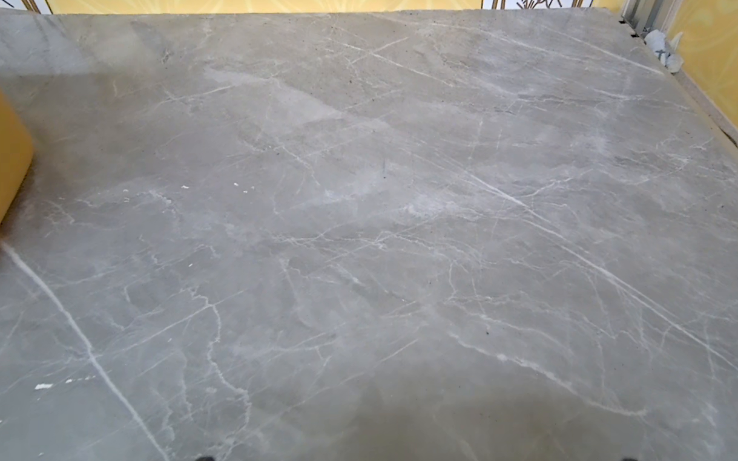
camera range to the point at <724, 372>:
6.7 inches
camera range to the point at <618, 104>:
12.3 inches
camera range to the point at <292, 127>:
11.8 inches
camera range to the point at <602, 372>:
6.9 inches
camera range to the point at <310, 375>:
7.1 inches
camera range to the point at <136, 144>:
11.4 inches
